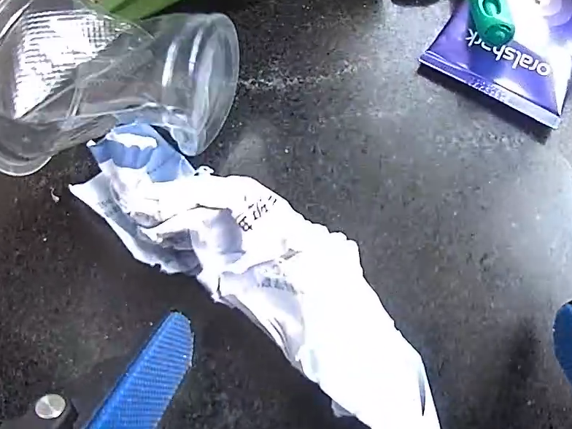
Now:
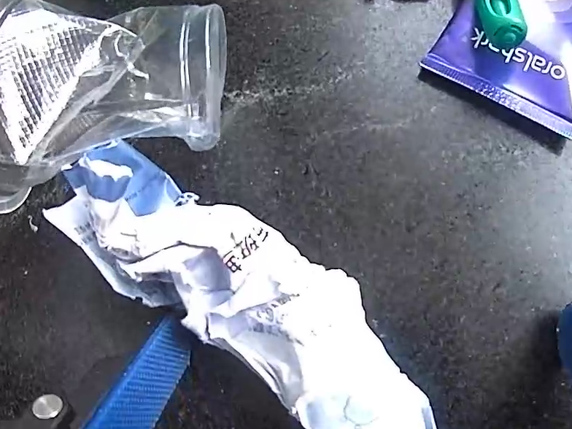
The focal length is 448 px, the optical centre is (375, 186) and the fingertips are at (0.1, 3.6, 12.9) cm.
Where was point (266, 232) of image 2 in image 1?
[275, 199]
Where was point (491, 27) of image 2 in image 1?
[483, 26]
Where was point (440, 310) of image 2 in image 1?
[432, 277]
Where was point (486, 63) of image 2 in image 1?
[479, 60]
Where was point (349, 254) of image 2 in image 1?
[350, 224]
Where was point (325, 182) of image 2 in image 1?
[330, 161]
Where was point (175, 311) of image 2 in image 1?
[189, 277]
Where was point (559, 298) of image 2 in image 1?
[542, 271]
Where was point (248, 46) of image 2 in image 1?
[263, 40]
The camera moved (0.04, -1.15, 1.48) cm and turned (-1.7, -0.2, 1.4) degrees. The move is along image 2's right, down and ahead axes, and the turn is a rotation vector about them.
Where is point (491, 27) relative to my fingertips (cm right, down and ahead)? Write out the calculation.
Match in image 1: (483, 26)
Lens distortion: significant, but it mostly cancels in the depth
Corrected for the turn = (483, 26) rotated by (1.7, 0.2, -1.4) degrees = (482, 8)
Parallax in y = 8 - 27 = -19 px
Pixels from centre = 8 - 186 = -178 px
Depth = (focal length * move down - pixels from centre * move ahead) / parallax = (448 * (-1.15) - (-178) * 1.48) / (-19) = (-515.2 - (-263.44)) / (-19) = -251.76 / (-19) = 13.3 cm
Right of the camera ~ 3.7 cm
Down from the camera ~ -5.1 cm
Offset = (right, down, depth) - fingertips = (3.7, -5.1, 13.3) - (0.1, 3.6, 12.9) = (3.6, -8.7, 0.4) cm
Between the fingers? no
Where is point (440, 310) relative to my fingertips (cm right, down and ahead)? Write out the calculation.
Match in image 1: (432, 277)
Lens distortion: small
Corrected for the turn = (432, 277) rotated by (1.7, 0.2, -1.4) degrees = (435, 262)
Parallax in y = 262 - 310 = -48 px
Pixels from centre = 262 - 186 = 76 px
Depth = (focal length * move down - pixels from centre * move ahead) / parallax = (448 * (-1.15) - 76 * 1.48) / (-48) = (-515.2 - 112.48) / (-48) = -627.68 / (-48) = 13.1 cm
Right of the camera = (x - centre x) * depth / focal length = (440 - 375) * 13.1 / 448 = 1.9 cm
Down from the camera = (y - centre y) * depth / focal length = (310 - 186) * 13.1 / 448 = 3.6 cm
Offset = (right, down, depth) - fingertips = (1.9, 3.6, 13.1) - (0.1, 3.6, 12.9) = (1.8, 0.0, 0.2) cm
Between the fingers? yes
